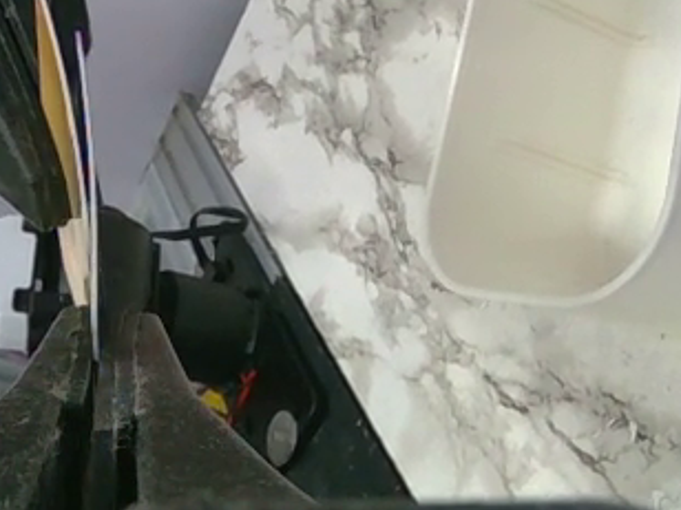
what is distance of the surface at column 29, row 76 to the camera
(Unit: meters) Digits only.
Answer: 0.173
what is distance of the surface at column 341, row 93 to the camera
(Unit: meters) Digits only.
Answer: 0.580
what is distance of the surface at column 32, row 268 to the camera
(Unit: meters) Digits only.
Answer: 0.504
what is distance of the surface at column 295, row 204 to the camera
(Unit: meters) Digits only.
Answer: 0.598
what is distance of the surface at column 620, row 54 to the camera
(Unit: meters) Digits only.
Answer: 0.383
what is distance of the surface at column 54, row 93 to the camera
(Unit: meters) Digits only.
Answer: 0.173
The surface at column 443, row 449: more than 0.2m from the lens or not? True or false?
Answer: True
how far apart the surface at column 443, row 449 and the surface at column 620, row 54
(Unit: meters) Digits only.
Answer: 0.178
